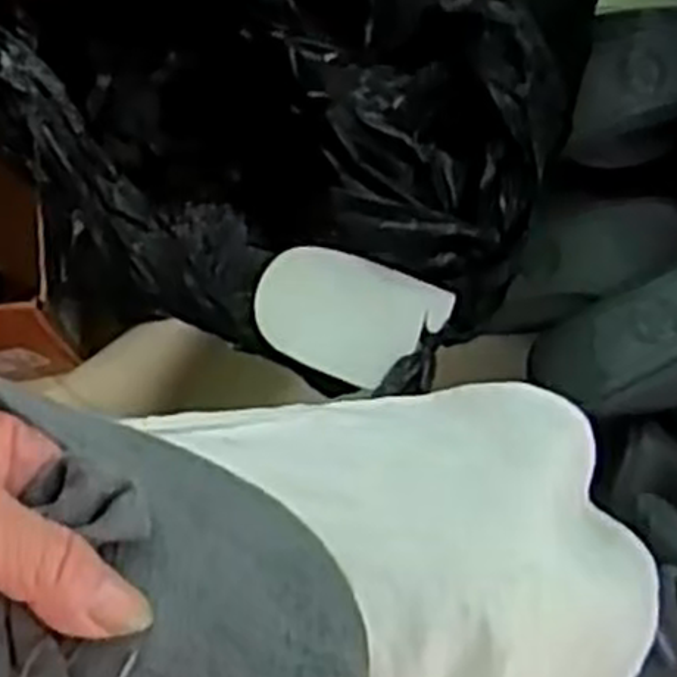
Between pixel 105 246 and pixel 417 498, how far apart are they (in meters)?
0.229

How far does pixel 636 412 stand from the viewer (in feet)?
2.433

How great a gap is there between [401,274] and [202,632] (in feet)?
1.102

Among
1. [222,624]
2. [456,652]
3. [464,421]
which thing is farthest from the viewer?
[464,421]

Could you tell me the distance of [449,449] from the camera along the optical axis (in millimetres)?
414

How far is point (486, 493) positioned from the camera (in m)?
0.397

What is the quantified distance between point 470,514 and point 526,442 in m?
0.046

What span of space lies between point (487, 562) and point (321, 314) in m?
0.256

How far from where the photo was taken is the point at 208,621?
0.322 m

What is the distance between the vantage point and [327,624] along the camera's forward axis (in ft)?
1.077

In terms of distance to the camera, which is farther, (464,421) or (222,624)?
(464,421)

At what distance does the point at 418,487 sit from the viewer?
0.396m

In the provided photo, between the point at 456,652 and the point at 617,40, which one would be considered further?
the point at 617,40

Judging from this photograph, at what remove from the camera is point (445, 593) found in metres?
0.372

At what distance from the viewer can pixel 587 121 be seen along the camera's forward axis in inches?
30.68

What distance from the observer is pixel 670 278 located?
73.2 cm

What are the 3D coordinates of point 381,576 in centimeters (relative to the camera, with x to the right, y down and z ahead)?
(1.4, 7.8, 37.3)

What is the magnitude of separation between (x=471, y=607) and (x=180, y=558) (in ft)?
0.330

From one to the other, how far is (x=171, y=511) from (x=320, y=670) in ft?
0.215

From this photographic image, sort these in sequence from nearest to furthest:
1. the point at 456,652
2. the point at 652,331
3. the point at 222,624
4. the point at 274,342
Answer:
the point at 222,624
the point at 456,652
the point at 274,342
the point at 652,331

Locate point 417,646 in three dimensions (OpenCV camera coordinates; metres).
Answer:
(0.025, 0.100, 0.370)

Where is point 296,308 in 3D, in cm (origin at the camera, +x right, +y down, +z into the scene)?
(-2.3, -1.7, 61.0)
